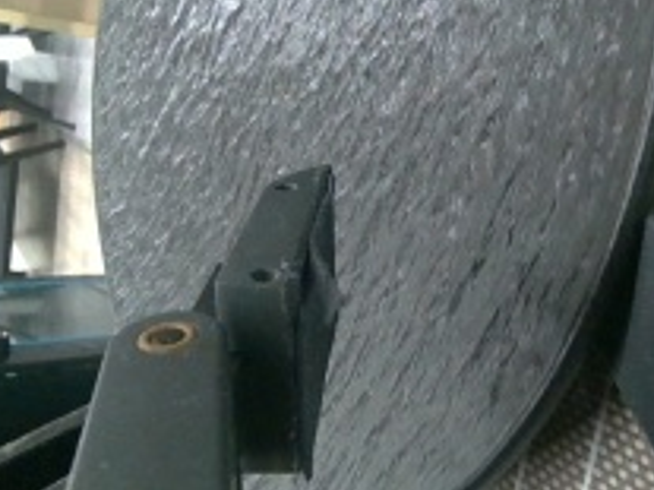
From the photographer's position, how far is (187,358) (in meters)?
0.070

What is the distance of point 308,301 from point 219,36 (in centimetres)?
13.3

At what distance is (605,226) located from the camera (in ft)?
0.247

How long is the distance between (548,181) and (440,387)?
40 millimetres

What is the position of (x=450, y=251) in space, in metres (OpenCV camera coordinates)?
(0.022, 0.001, 0.122)

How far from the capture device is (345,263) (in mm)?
145

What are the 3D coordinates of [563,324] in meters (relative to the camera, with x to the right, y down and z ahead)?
(0.030, 0.010, 0.084)

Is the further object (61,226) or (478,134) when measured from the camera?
(61,226)

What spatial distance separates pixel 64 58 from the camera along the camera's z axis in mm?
3113

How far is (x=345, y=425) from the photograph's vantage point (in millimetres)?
138

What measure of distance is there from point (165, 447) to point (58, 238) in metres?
3.367

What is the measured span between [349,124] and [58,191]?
328.5cm

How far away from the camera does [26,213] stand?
11.752ft

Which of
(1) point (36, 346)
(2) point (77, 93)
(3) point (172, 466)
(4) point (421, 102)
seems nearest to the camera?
(3) point (172, 466)

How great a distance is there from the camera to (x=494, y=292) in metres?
0.108

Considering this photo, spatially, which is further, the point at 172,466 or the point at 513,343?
the point at 513,343

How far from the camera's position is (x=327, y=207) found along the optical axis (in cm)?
10.0

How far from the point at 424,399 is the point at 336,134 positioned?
0.065 metres

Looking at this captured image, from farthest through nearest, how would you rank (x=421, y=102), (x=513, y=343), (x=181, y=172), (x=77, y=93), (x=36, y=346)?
(x=77, y=93) > (x=36, y=346) > (x=181, y=172) > (x=421, y=102) > (x=513, y=343)

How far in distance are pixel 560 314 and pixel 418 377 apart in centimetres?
4.1

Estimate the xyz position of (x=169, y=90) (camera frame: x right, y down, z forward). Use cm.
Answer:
(-4.7, -4.7, 21.2)

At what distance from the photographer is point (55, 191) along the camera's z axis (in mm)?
3253

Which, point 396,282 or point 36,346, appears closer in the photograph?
point 396,282
